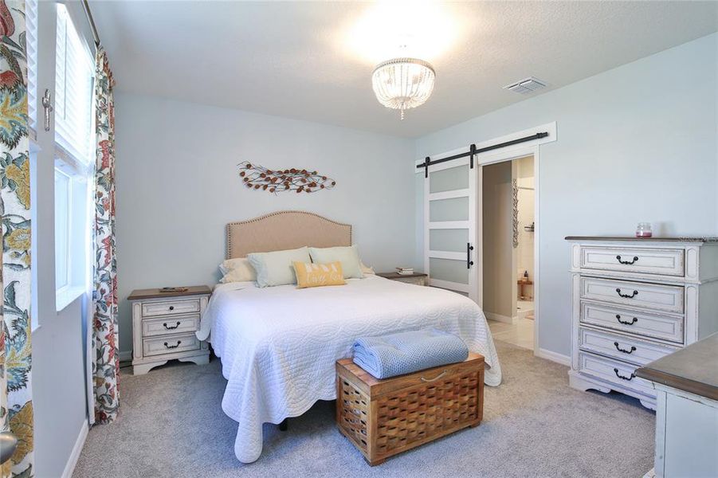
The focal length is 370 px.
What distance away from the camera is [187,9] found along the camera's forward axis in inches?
84.7

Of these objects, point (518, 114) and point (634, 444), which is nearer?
point (634, 444)

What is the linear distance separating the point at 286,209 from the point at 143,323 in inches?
70.0

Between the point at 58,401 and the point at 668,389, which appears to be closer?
the point at 668,389

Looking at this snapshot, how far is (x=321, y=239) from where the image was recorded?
427 cm

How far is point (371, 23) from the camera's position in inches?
88.7

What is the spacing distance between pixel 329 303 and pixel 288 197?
1.95 m

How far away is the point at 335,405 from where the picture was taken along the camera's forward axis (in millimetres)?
2354

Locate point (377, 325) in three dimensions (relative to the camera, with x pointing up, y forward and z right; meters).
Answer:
(-0.54, 2.29, 0.11)

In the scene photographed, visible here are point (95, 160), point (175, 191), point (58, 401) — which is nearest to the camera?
point (58, 401)

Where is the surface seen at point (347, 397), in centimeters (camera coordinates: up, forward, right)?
(-89, 205, -6)

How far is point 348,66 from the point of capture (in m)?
2.83

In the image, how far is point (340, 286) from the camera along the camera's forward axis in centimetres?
332

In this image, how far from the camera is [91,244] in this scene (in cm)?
227

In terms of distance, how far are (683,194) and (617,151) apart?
0.56 metres

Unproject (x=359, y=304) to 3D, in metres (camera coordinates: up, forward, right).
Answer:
(-0.45, 2.51, 0.00)

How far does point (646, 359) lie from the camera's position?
2.37 m

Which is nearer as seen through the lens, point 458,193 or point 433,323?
point 433,323

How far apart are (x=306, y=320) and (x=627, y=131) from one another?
282 cm

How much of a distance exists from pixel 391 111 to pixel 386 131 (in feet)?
2.40

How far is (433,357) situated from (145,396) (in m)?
2.09

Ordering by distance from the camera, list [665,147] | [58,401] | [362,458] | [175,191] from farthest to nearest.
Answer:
[175,191] > [665,147] > [362,458] > [58,401]

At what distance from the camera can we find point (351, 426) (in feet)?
6.64
